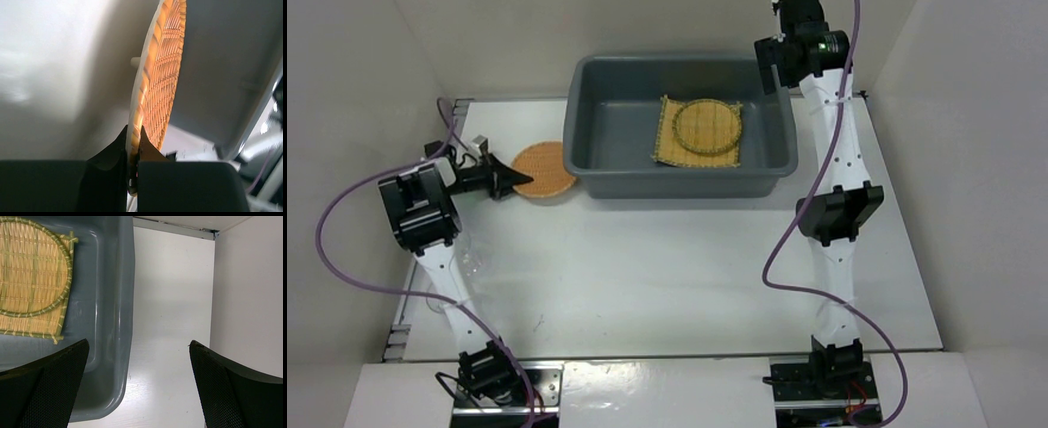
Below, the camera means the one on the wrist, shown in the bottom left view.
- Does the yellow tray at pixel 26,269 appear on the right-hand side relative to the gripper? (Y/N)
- N.
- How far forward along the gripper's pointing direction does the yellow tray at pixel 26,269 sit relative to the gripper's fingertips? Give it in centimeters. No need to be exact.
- It's 20 cm.
